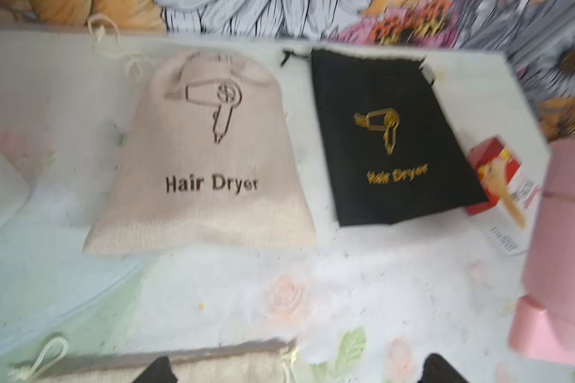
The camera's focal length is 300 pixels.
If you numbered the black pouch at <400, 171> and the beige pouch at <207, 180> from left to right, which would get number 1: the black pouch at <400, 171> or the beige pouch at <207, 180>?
The beige pouch
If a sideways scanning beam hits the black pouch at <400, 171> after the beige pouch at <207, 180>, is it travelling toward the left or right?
Right
